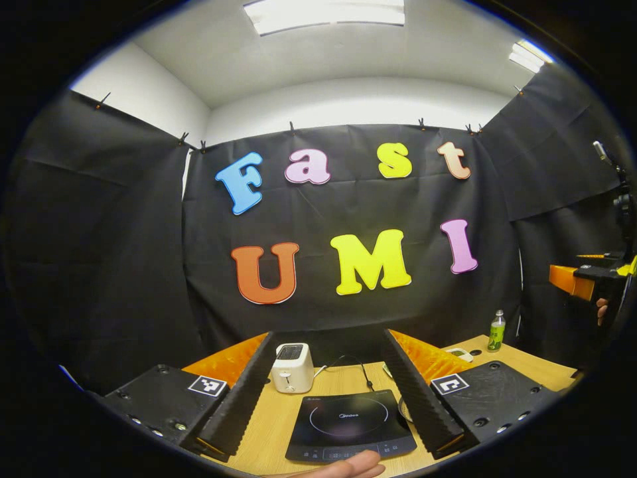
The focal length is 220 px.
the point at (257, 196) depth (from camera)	36.4 in
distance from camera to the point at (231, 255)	34.4 in
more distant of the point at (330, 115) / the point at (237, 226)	the point at (330, 115)
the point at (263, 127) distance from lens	58.9 in
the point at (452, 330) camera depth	28.9 in
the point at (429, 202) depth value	33.8 in
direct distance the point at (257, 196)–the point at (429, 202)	30.9 in
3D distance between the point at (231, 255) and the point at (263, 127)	50.8 in
